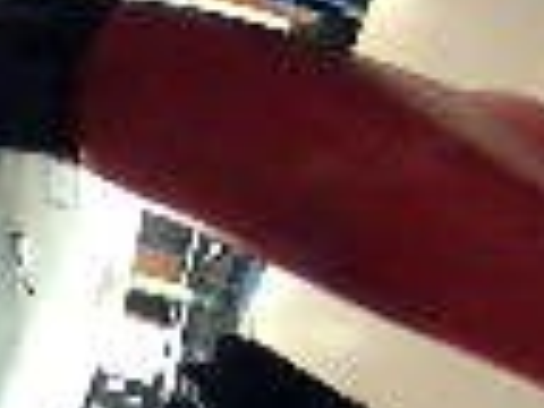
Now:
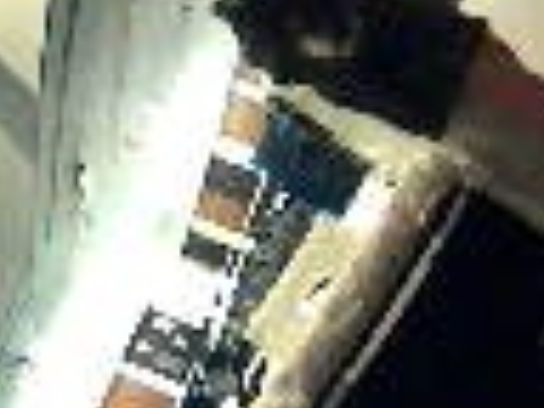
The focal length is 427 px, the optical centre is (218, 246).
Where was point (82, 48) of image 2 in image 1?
hidden
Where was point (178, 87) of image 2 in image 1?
hidden
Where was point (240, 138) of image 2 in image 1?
hidden
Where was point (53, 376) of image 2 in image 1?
out of view
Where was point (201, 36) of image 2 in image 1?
hidden
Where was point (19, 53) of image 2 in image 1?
out of view
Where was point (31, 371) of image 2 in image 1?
out of view
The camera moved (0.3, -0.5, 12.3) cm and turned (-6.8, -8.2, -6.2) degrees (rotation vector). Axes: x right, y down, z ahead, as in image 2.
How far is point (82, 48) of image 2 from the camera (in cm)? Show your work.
Same point in image 1: hidden, so can't triangulate
Depth ≈ 421.4 cm
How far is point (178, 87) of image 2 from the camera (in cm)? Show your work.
Same point in image 1: hidden, so can't triangulate
Depth ≈ 647.4 cm
